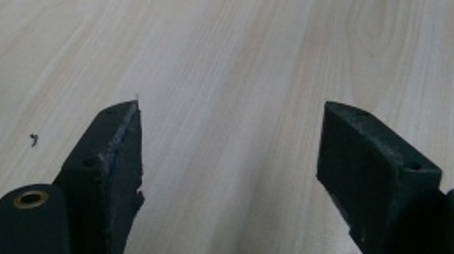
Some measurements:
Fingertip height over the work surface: 5.3 centimeters.
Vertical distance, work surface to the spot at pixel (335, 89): 0.0 centimeters.
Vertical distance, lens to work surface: 15.1 centimeters.
